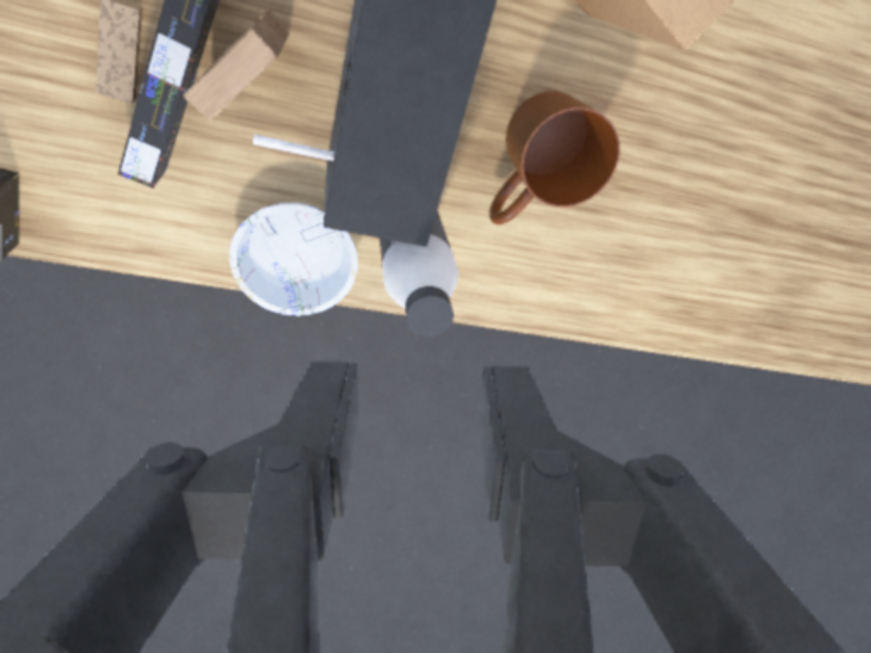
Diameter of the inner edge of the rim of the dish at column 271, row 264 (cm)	9.2
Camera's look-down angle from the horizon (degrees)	55
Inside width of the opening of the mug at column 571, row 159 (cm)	7.1
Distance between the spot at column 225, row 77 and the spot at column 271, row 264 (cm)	19.0
